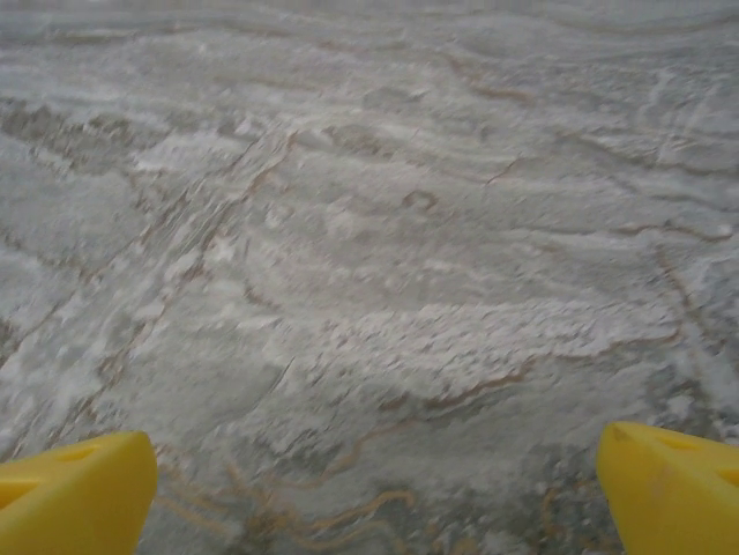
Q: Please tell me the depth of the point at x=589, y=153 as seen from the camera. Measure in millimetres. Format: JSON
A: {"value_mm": 212}
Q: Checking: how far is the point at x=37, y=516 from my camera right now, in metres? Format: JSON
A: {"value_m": 0.063}
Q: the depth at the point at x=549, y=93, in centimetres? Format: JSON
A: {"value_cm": 24.1}
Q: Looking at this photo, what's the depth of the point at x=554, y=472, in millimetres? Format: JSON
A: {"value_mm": 132}
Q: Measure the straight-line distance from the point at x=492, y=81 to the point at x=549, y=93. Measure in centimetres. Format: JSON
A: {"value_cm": 3.1}
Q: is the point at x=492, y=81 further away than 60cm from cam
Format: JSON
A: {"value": false}
